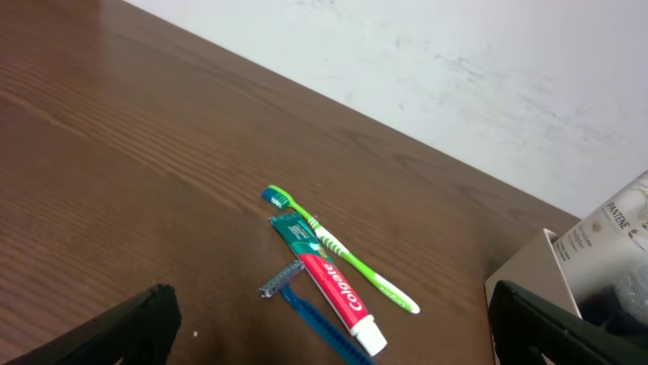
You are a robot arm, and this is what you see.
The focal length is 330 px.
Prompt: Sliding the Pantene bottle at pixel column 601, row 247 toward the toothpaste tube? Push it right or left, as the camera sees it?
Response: left

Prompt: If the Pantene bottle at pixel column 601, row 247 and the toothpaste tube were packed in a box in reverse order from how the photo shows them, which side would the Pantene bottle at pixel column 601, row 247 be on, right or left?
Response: left

